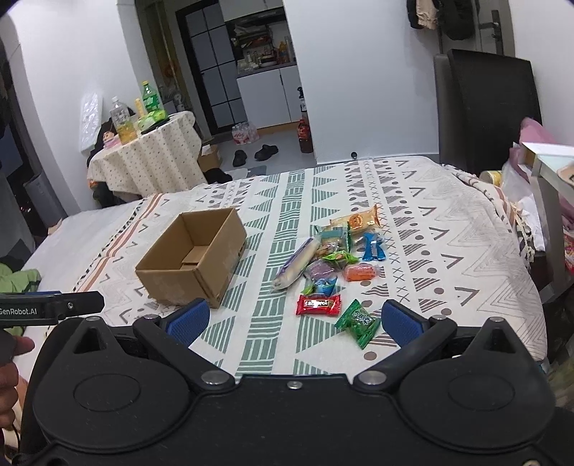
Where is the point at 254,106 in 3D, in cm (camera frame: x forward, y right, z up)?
(271.3, -44.2, 143.7)

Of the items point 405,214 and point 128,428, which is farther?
point 405,214

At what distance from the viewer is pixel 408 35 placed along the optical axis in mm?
1171

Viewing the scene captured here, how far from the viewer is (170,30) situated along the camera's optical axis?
8.045 ft

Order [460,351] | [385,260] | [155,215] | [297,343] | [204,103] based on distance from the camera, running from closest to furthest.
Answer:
[460,351] < [297,343] < [385,260] < [155,215] < [204,103]

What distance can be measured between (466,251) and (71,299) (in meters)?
0.568

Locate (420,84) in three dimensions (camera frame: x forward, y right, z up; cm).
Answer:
(136.5, 80.2, 96.0)

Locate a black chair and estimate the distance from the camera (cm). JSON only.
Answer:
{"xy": [483, 107], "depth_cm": 58.2}

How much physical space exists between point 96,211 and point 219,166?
4.512 feet

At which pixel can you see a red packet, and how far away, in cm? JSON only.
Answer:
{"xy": [317, 304], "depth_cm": 41.0}

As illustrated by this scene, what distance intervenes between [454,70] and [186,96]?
3.381m

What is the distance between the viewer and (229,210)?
56.0 centimetres

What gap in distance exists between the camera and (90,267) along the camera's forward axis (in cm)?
68.3

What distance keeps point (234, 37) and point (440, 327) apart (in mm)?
3560

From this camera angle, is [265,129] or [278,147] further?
[265,129]

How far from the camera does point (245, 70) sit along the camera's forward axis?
2509 mm

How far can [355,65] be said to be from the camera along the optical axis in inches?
53.65

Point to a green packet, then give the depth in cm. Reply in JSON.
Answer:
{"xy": [359, 321], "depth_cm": 35.1}

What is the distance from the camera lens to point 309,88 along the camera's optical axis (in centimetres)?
148.9

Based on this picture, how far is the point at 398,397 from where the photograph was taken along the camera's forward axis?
4.8 centimetres
